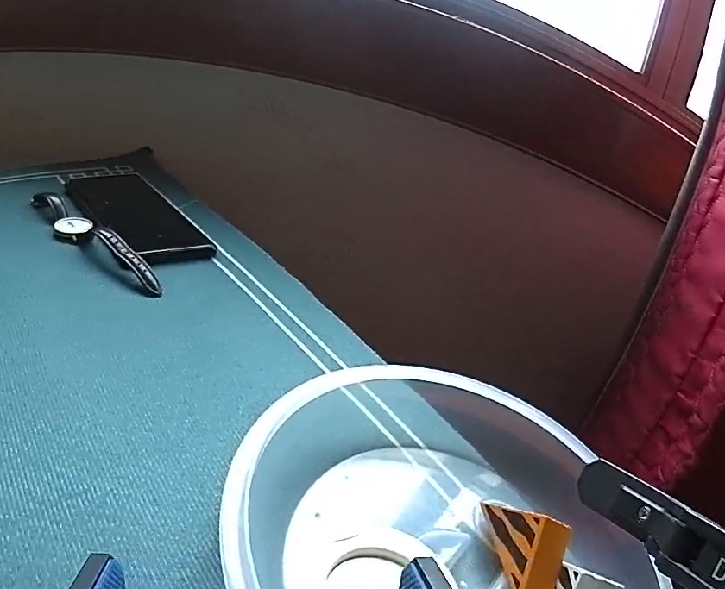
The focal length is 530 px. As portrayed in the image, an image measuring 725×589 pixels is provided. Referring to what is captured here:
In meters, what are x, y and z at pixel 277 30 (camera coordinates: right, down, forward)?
(-0.072, -0.277, 0.496)

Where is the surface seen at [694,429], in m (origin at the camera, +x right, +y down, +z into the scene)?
(0.314, 0.100, 0.412)

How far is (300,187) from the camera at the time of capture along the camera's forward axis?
22.64 inches

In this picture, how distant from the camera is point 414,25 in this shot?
499 millimetres

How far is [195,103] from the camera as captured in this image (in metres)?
0.53

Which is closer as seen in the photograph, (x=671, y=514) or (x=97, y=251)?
(x=671, y=514)

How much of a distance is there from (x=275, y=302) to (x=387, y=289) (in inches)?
11.06

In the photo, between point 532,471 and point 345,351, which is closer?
point 532,471

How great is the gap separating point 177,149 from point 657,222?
0.57 meters

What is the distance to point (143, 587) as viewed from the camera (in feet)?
0.52

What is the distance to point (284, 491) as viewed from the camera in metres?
0.21

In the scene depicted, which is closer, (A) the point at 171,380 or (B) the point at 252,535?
(B) the point at 252,535

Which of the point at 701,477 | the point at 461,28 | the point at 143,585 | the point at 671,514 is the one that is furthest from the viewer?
the point at 461,28

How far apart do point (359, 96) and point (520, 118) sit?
0.17 metres

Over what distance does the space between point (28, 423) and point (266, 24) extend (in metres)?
0.45

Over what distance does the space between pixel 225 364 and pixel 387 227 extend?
0.35 meters

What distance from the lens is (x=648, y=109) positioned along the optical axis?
63.6cm

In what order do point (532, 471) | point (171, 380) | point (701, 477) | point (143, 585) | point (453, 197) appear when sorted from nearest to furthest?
1. point (143, 585)
2. point (171, 380)
3. point (532, 471)
4. point (701, 477)
5. point (453, 197)

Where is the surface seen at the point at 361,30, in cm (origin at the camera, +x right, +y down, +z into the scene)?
(1.1, -27.4, 50.1)

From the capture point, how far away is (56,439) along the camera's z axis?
0.661 feet

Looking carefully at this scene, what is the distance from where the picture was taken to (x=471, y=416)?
300 millimetres

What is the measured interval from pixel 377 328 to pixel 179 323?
0.37 meters

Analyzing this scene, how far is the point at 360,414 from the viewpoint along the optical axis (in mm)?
276
